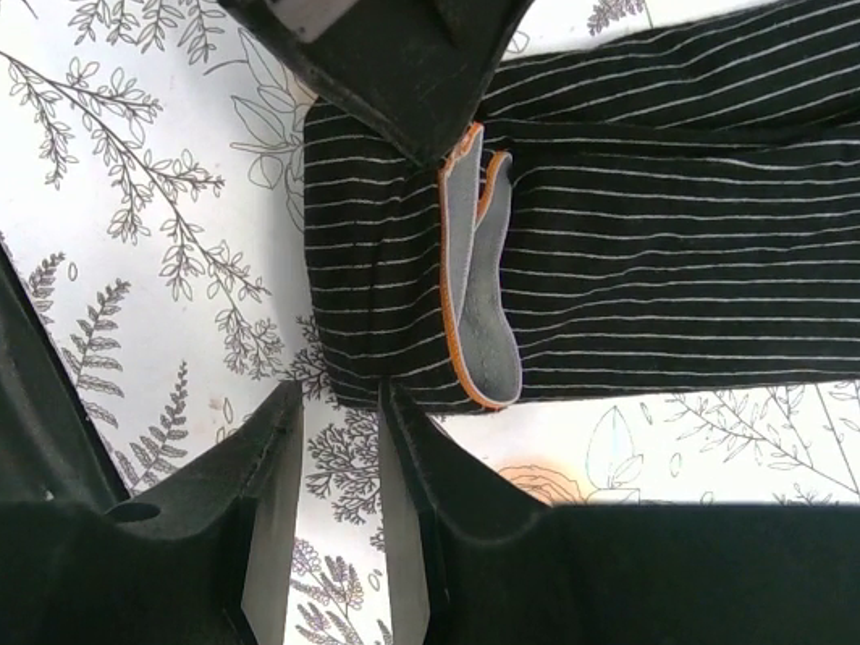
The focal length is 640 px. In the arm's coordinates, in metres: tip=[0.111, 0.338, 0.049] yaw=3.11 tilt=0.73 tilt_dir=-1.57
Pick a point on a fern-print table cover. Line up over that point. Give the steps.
Fern-print table cover: pixel (123, 128)
Where the gripper would land: (341, 382)
Offset right in the picture ≈ -0.060 m
Offset up in the picture ≈ 0.066 m
Picture right, in the arm's axes = (cos(yaw), sin(yaw)) = (cos(3.11), sin(3.11)) = (-1.000, 0.032)
Picture up, in the arm's axes = (-sin(yaw), cos(yaw)) = (-0.032, -1.000)
Move = offset right * picture right + offset up * picture up = -0.060 * (-1.000, 0.032) + 0.066 * (-0.032, -1.000) = (0.058, -0.068) m
Target = tip + move = (0.111, 0.338) + (0.058, -0.068) = (0.169, 0.270) m
Length of the move = sqrt(0.058^2 + (-0.068)^2) = 0.089 m
Lined up to begin with (within 0.02 m)? 0.089 >= 0.02, so no
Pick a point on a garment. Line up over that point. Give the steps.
Garment: pixel (679, 254)
Where the gripper would land: (341, 382)
Offset right in the picture ≈ 0.081 m
Offset up in the picture ≈ 0.033 m
Picture right, in the arm's axes = (cos(yaw), sin(yaw)) = (cos(3.11), sin(3.11)) = (-1.000, 0.032)
Picture up, in the arm's axes = (-sin(yaw), cos(yaw)) = (-0.032, -1.000)
Move = offset right * picture right + offset up * picture up = 0.081 * (-1.000, 0.032) + 0.033 * (-0.032, -1.000) = (-0.082, -0.030) m
Target = tip + move = (0.111, 0.338) + (-0.082, -0.030) = (0.029, 0.308) m
Length of the move = sqrt((-0.082)^2 + (-0.030)^2) = 0.087 m
Lined up to begin with (within 0.02 m)? 0.087 >= 0.02, so no
